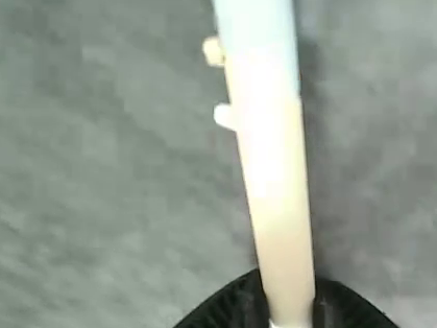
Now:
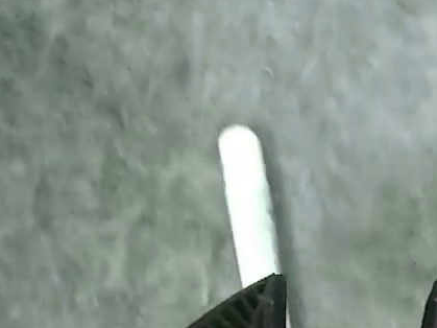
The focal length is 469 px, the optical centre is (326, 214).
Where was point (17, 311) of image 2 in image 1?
[87, 39]
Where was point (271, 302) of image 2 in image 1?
on the gripper
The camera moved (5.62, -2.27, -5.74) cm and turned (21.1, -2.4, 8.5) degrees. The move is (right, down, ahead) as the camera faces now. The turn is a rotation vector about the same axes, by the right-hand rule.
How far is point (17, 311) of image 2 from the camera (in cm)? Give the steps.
Same point in image 1: (87, 39)
Lens distortion: small
With the camera's turn undone = (87, 39) rotated by (-21.1, 2.4, -8.5) degrees = (113, 253)
Shift in x = 113 - 17 = 96 px
Pixels from centre = 113 - 326 = -213 px
Depth = (focal length · move right - pixels from centre · move ahead) / shift = (469 · 5.62 - (-213) · (-5.74)) / 96 = (2635.78 - 1222.62) / 96 = 1413.16 / 96 = 14.7 cm
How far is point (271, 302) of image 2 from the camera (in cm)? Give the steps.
Same point in image 1: it moves with the camera, so can't triangulate
Depth by eye ≈ 11.6 cm
